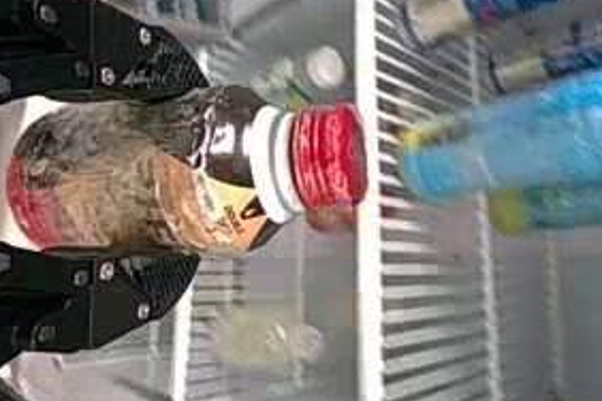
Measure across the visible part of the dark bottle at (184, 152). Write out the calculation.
Physical size ≈ 5.3 cm
Edge pixels: (178, 97), (195, 251)
Size in pixels = √((195 - 178)² + (251 - 97)²) = 155 px
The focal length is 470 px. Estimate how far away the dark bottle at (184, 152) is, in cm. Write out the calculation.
Distance from the camera = focal length × physical size / size in pixels = 470 × 5.3 / 155 = 16.1 cm
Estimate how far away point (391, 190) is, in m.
0.36
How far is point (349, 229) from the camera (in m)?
0.61
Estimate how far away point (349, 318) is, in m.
0.61
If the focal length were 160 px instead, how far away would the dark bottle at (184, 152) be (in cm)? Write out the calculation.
Distance from the camera = focal length × physical size / size in pixels = 160 × 5.3 / 155 = 5.5 cm
